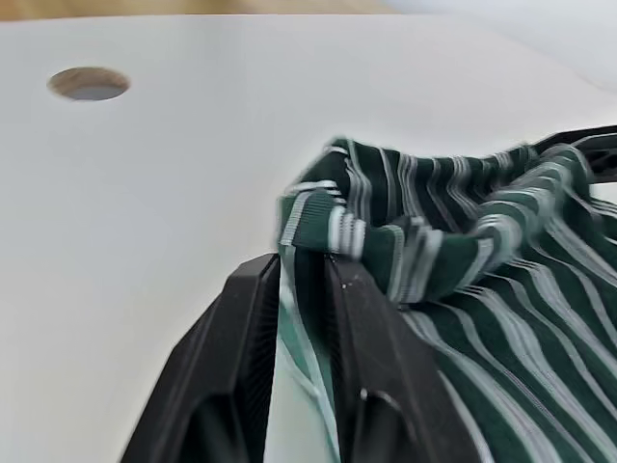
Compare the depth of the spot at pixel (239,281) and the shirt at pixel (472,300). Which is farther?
shirt at pixel (472,300)
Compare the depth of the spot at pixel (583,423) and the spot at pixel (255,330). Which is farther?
spot at pixel (583,423)
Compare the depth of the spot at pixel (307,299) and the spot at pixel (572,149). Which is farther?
spot at pixel (572,149)
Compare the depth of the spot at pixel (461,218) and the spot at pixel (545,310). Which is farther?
spot at pixel (461,218)
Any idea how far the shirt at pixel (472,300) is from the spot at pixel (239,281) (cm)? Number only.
11.5
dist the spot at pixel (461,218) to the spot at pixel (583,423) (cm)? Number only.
11.1
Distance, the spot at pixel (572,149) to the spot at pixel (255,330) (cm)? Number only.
24.4
